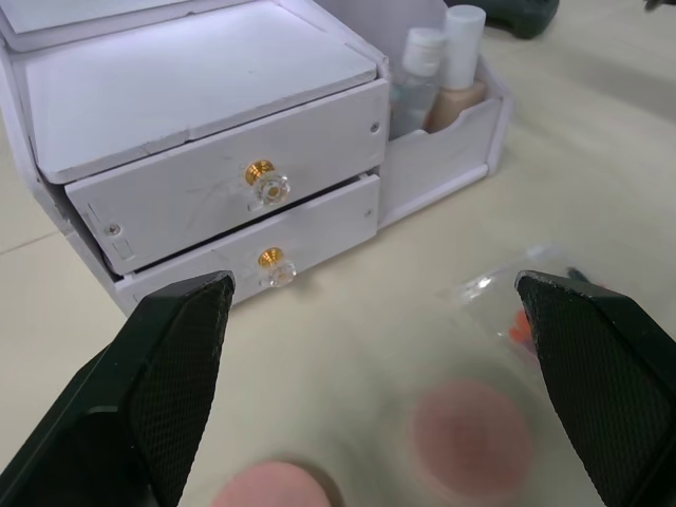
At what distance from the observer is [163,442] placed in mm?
63

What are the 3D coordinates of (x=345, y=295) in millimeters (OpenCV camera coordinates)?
(8, 27, 262)

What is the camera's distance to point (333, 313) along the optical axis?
0.254 meters

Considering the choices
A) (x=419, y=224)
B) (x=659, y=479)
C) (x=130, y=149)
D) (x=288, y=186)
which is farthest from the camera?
(x=419, y=224)

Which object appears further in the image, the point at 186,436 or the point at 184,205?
the point at 184,205

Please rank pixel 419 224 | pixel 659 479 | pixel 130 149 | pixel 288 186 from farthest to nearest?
1. pixel 419 224
2. pixel 288 186
3. pixel 130 149
4. pixel 659 479

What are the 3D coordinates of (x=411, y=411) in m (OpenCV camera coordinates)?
(0.040, 0.082, 0.213)

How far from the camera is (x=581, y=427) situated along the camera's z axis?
0.244 feet

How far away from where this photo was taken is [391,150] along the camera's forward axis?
0.849 ft

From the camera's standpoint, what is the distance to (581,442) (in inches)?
2.92

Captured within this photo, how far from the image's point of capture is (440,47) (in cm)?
26.3

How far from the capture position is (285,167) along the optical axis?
8.14 inches

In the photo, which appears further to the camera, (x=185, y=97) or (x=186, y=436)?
(x=185, y=97)

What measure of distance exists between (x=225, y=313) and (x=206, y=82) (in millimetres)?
150

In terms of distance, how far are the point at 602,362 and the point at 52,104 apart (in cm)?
23.9

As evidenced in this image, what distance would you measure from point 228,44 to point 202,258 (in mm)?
125

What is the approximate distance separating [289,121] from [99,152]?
0.265ft

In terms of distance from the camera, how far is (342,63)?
213 mm

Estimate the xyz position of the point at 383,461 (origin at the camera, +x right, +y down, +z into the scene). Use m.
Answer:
(0.024, 0.100, 0.198)

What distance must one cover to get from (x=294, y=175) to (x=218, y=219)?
0.044 m

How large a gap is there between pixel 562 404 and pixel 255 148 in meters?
0.158

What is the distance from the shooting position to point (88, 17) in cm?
24.4

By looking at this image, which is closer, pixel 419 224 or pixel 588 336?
pixel 588 336
